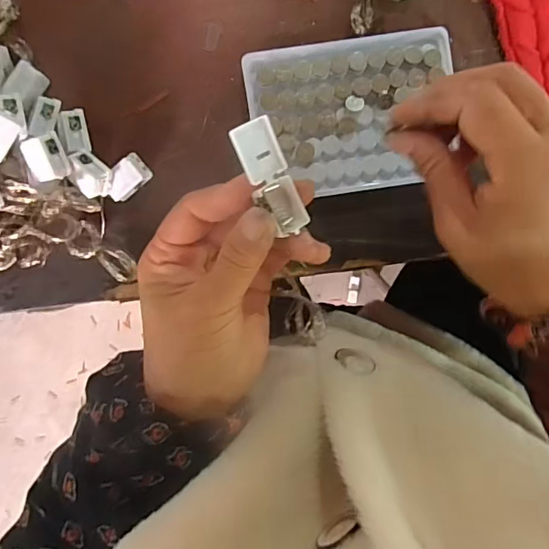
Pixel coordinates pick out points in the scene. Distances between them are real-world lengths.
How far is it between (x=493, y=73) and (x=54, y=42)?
0.262 metres

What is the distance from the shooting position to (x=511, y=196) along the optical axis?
0.203m

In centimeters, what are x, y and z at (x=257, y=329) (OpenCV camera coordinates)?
(-1.0, 2.7, 27.4)

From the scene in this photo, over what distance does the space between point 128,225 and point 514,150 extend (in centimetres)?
22.9

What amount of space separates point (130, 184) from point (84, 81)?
78mm

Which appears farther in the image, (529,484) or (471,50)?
(471,50)

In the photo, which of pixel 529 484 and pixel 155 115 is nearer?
pixel 529 484

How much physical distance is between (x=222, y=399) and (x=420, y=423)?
9.8cm

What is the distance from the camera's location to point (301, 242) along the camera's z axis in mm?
231

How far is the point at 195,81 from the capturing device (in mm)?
301

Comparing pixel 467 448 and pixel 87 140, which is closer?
pixel 467 448

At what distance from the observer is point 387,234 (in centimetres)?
32.8

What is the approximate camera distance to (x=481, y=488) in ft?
0.707

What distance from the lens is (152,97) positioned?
0.995 ft

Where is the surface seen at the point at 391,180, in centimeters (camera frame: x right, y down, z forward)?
(7.4, -6.2, 30.4)

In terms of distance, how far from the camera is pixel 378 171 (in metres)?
0.302

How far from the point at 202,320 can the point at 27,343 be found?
99.4 cm

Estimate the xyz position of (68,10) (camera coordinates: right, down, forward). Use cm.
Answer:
(-13.3, -17.2, 29.4)

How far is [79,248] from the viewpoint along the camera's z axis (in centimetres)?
30.8

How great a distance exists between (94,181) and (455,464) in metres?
0.238

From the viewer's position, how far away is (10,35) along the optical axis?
289 millimetres
